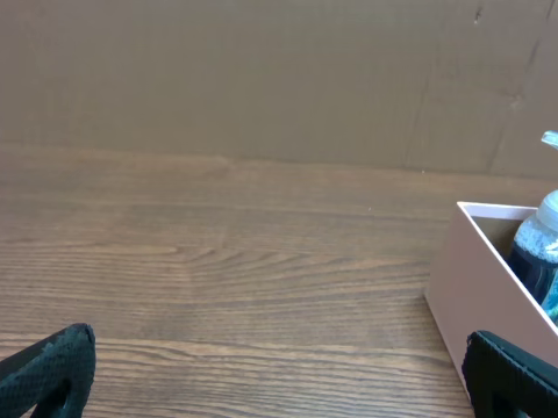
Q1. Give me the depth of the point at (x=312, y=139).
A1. 0.596 meters

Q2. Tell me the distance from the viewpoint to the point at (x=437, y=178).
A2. 0.598 meters

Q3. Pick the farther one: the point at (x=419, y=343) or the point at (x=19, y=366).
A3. the point at (x=419, y=343)

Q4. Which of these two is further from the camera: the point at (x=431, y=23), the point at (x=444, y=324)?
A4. the point at (x=431, y=23)

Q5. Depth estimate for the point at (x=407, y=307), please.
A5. 0.344 meters

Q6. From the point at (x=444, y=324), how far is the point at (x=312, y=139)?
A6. 0.364 meters

